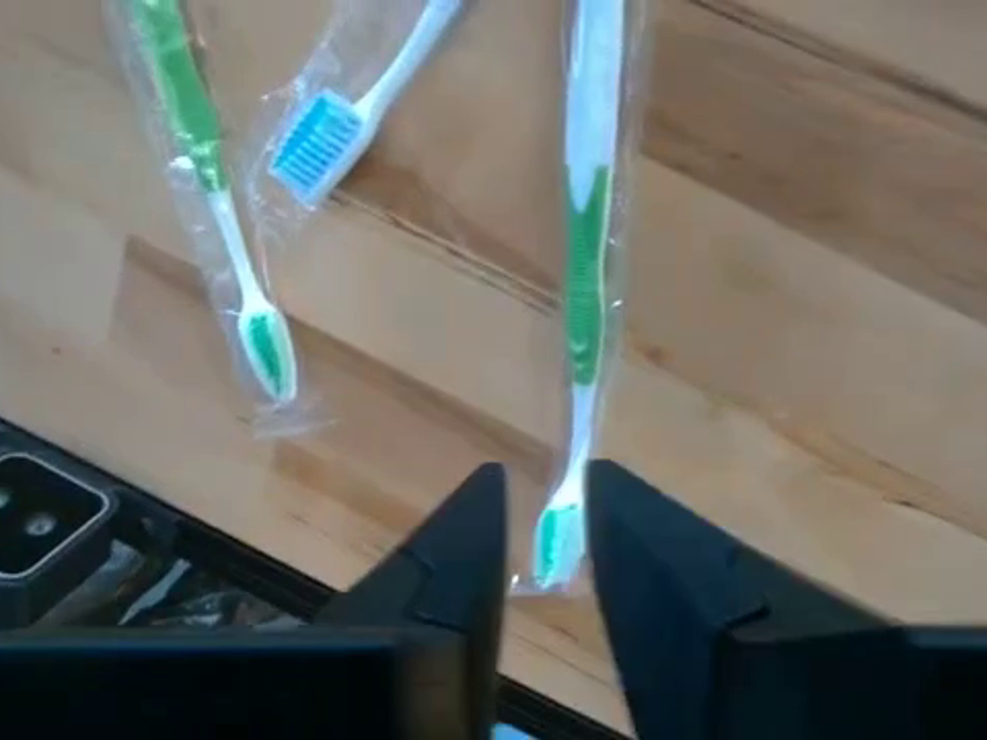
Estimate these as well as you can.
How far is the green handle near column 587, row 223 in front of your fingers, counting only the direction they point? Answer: about 84 mm
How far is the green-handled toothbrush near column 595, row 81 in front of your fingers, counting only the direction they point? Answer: about 83 mm
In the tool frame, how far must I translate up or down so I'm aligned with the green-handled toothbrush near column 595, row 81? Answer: up: 65 mm
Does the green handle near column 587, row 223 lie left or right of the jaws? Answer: right
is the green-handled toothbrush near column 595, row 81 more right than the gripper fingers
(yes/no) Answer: yes
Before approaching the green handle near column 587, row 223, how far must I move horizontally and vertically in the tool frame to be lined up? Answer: right: 14 mm, up: 30 mm
